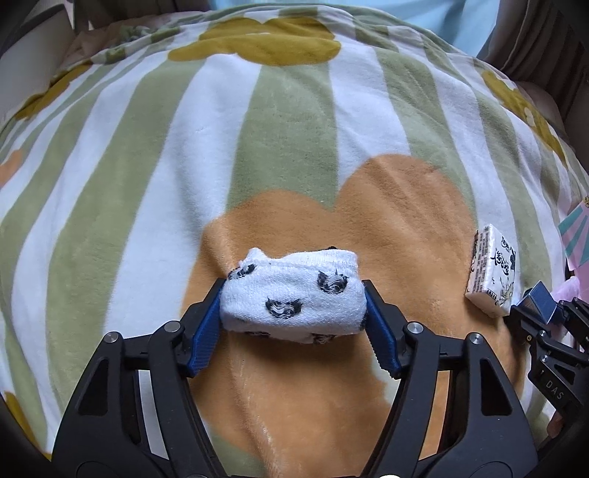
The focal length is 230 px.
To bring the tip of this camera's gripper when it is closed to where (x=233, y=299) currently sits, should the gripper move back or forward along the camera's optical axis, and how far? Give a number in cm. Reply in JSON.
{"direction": "back", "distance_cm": 3.9}

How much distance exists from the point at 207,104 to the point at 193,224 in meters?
0.109

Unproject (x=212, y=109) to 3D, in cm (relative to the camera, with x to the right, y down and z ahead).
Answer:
(-6.8, -9.6, 16.1)

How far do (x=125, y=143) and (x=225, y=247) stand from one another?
138 mm

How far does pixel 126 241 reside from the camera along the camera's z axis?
0.113m

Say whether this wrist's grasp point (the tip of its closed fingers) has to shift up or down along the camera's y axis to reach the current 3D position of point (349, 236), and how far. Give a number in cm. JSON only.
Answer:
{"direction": "up", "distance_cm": 2.8}

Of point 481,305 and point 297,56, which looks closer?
point 481,305

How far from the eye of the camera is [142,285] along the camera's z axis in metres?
0.104

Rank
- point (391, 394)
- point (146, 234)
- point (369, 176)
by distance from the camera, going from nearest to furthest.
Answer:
point (391, 394) → point (146, 234) → point (369, 176)

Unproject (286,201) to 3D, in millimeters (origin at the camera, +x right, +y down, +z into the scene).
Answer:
(-5, -15, 141)

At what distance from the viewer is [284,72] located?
0.190 meters

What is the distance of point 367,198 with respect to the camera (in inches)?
5.83

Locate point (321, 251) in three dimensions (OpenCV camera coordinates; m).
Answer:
(0.013, 0.012, 0.107)

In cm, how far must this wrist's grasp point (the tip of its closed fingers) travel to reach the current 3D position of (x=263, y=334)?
4.1

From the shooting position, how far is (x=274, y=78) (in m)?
0.184

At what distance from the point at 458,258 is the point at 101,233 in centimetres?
25.5

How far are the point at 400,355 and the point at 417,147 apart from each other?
0.562ft

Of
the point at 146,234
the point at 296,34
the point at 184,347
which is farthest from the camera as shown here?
the point at 296,34

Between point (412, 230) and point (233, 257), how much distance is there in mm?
117

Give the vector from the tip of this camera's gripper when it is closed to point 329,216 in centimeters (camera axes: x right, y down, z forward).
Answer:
(2.2, -4.1, 1.0)

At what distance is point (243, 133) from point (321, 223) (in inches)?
3.45

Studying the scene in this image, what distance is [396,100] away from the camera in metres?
0.193

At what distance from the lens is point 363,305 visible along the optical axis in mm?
92

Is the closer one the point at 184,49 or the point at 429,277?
the point at 429,277

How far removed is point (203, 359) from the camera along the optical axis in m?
0.069

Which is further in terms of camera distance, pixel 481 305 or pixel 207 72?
pixel 207 72

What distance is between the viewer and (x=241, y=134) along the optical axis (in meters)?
0.155
